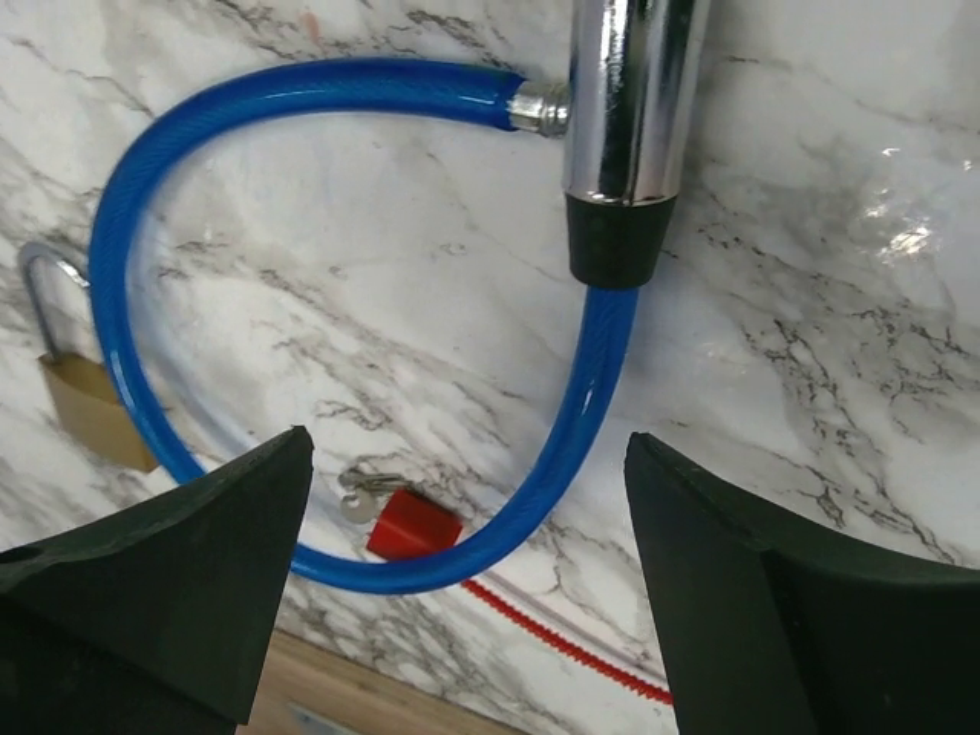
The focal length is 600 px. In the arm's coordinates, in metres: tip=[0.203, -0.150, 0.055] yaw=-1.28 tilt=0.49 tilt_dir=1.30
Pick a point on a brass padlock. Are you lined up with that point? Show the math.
Brass padlock: at (89, 412)
Where the gripper would land: (531, 360)
Gap right in the image ≈ -0.210 m
Gap up in the image ≈ -0.073 m
Image right, in the arm's axes = (cos(yaw), sin(yaw)) = (cos(-1.28), sin(-1.28)) = (0.287, -0.958)
Image up, in the arm's axes = (-sin(yaw), cos(yaw)) = (0.958, 0.287)
Move = gap right * image right + gap up * image up = -0.210 * (0.287, -0.958) + (-0.073) * (0.958, 0.287) = (-0.130, 0.180) m
Target = tip + move = (0.203, -0.150) + (-0.130, 0.180) = (0.073, 0.030) m
Distance to move = sqrt((-0.130)^2 + 0.180^2) = 0.222 m
Lined up (within 0.02 m)? 0.222 >= 0.02, so no
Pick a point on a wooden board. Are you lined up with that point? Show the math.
Wooden board: at (308, 677)
Where the gripper would land: (531, 360)
Gap right in the image ≈ -0.134 m
Gap up in the image ≈ -0.267 m
Image right, in the arm's axes = (cos(yaw), sin(yaw)) = (cos(-1.28), sin(-1.28)) = (0.287, -0.958)
Image up, in the arm's axes = (-sin(yaw), cos(yaw)) = (0.958, 0.287)
Move = gap right * image right + gap up * image up = -0.134 * (0.287, -0.958) + (-0.267) * (0.958, 0.287) = (-0.294, 0.052) m
Target = tip + move = (0.203, -0.150) + (-0.294, 0.052) = (-0.091, -0.098) m
Distance to move = sqrt((-0.294)^2 + 0.052^2) = 0.299 m
Lined up (within 0.02 m)? 0.299 >= 0.02, so no
